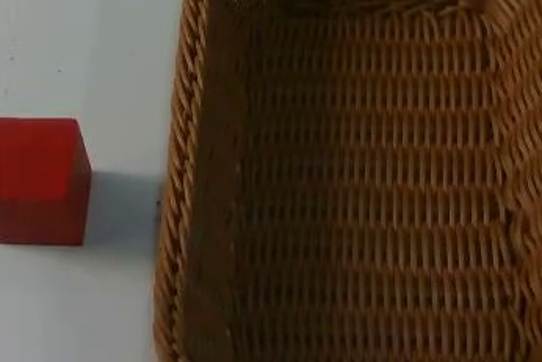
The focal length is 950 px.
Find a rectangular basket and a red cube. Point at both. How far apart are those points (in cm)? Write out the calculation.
Rectangular basket: at (185, 215), depth ≈ 44.4 cm
Red cube: at (32, 182), depth ≈ 47.5 cm
Gap in the image plane ≈ 7.7 cm
Depth gap = 47.5 - 44.4 = 3.1 cm
Total distance = sqrt(gap in the image plane^2 + depth gap^2) = sqrt(7.7^2 + 3.1^2) = 8.3 cm
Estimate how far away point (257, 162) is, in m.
0.524
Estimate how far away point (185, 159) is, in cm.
46.0
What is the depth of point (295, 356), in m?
0.467
